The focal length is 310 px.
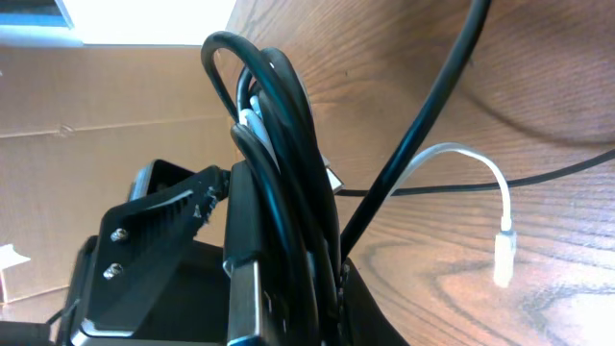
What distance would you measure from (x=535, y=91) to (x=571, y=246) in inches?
4.10

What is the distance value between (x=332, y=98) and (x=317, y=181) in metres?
0.346

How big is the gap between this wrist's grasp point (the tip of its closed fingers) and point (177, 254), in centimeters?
6.2

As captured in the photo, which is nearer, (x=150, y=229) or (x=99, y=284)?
(x=99, y=284)

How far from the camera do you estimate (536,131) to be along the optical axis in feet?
0.685

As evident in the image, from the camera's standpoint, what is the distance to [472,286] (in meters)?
0.275

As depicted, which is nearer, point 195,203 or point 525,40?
point 195,203

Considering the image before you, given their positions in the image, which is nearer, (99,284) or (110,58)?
(99,284)

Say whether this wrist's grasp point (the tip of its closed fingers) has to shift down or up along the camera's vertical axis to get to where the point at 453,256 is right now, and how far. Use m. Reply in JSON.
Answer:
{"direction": "down", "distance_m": 0.044}

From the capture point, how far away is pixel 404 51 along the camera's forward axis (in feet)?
0.986

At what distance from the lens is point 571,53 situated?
0.607ft

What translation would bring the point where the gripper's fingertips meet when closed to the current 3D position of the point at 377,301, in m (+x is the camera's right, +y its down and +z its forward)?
(0.095, 0.136, 0.314)

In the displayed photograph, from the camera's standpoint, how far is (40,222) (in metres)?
0.736

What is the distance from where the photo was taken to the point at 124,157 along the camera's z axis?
81.8 cm

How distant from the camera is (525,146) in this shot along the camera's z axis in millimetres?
217

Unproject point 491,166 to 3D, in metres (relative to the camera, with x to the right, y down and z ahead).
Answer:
(0.145, -0.004, 0.241)

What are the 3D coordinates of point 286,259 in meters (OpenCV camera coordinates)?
(-0.005, 0.025, 0.089)

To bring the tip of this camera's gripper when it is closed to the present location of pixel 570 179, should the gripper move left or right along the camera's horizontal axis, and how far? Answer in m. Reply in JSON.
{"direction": "right", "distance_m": 0.169}

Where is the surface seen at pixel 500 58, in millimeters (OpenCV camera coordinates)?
(140, -82, 222)

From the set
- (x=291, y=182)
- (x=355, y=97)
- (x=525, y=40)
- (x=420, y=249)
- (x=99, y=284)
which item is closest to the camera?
(x=291, y=182)

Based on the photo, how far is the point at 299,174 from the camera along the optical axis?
0.100 metres

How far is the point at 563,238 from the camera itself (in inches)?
8.06

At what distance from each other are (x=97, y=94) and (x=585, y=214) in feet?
3.171

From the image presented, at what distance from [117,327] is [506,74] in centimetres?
27.1

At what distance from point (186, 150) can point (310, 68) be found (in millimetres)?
551

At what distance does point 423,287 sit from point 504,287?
9.4 centimetres

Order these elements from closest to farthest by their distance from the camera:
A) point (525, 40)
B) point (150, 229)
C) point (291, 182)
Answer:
point (291, 182)
point (150, 229)
point (525, 40)
